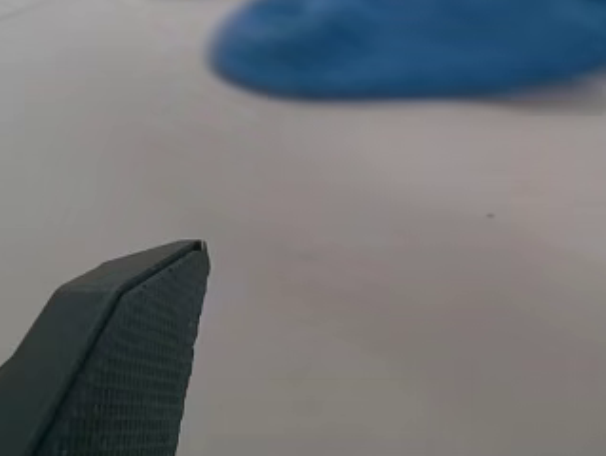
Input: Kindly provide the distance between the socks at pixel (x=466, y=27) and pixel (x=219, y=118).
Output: About 9.5 centimeters
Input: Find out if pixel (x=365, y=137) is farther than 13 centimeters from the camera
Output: Yep
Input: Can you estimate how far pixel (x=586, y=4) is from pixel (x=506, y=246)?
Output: About 12.9 centimeters
